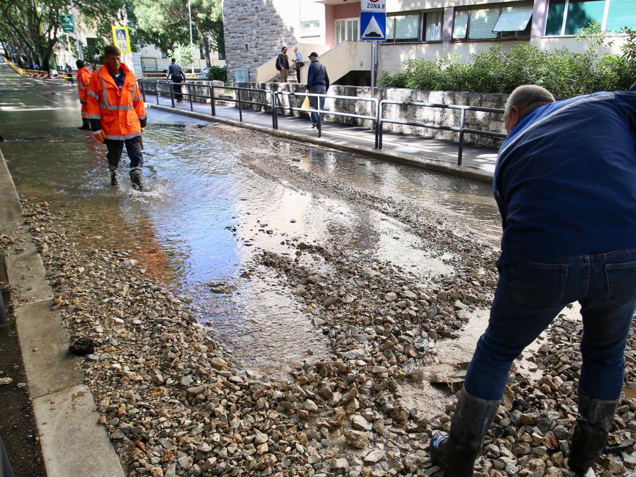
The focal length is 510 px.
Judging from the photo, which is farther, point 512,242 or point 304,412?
point 304,412

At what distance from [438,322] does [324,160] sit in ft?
23.9

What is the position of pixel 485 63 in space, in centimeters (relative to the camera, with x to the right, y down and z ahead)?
(452, -468, 1335)

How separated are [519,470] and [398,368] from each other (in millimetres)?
1018

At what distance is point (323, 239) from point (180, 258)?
1490 mm

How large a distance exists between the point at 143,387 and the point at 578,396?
2.39m

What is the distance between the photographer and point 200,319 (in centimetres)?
394

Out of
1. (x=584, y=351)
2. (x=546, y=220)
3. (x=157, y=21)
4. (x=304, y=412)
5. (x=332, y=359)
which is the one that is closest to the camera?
(x=546, y=220)

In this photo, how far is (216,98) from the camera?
19.5 meters

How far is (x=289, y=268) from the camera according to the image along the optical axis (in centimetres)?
484

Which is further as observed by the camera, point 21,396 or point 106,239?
point 106,239

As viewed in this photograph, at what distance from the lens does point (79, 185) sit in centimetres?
841

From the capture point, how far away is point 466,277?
15.1ft

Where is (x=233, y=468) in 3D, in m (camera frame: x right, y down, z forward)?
(-0.39, 1.09, 2.40)

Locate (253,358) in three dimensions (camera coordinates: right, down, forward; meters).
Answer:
(-0.42, 0.80, 3.39)

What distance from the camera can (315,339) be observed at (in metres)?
3.60

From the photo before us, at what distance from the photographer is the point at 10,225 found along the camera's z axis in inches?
238

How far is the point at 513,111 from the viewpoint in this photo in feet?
7.63

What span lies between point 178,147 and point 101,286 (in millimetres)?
8272

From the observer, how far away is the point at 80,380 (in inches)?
123

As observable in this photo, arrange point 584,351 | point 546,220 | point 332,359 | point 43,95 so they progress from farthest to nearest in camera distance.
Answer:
point 43,95 → point 332,359 → point 584,351 → point 546,220

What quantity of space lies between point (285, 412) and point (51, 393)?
1.33 m

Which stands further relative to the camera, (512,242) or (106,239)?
(106,239)
